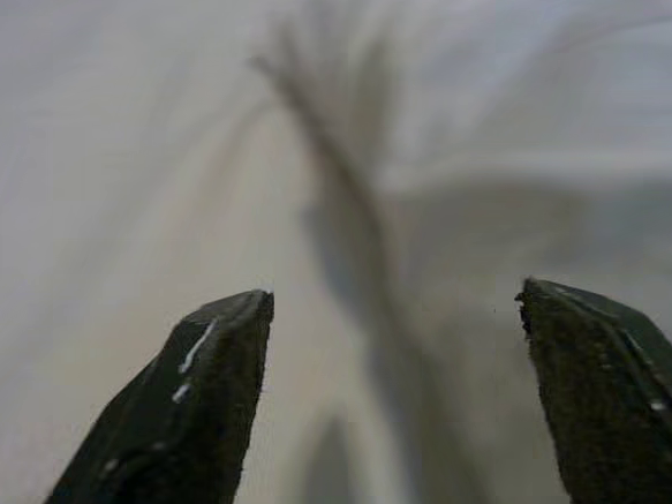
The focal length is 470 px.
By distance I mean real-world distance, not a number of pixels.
Can you measure pixel <606, 453> to pixel <211, 66>? Tell me briefly.
Answer:
0.347 meters or so.
Need depth of pixel <202, 68> from the camera. Answer in a sentence.
Answer:
That's 0.340 meters.
distance from camera to pixel <46, 354>? Tell me briefly.
Answer:
Estimated at 0.171 meters.
please estimate depth for pixel <211, 66>
Tell me briefly.
Answer:
0.344 meters, roughly.
What is the direct line distance between pixel <202, 68> and pixel <273, 138>? Answer in a sentence.
Answer:
It comes to 0.093 meters.
Guess how far pixel <273, 138> is from the lens. Tell me briefly.
Answer:
0.297 meters, roughly.
